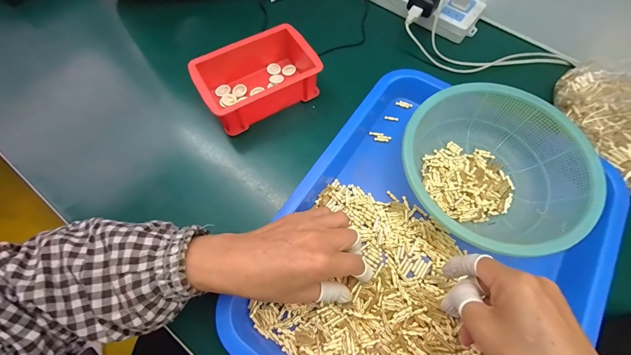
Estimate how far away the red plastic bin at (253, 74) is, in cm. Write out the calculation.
Opposite edges: (204, 102), (314, 50)
Real size ≈ 16.3 cm
Size in pixels = √((314 − 204)² + (102 − 50)²) = 122 px
Focal length ≈ 270 px
Depth = focal length × real size / size in pixels = 270 × 16.3 / 122 = 36.1 cm
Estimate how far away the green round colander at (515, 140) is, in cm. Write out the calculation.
Opposite edges: (403, 168), (602, 168)
Real size ≈ 22.2 cm
Size in pixels = 602 − 403 = 199 px
Depth = focal length × real size / size in pixels = 270 × 22.2 / 199 = 30.1 cm
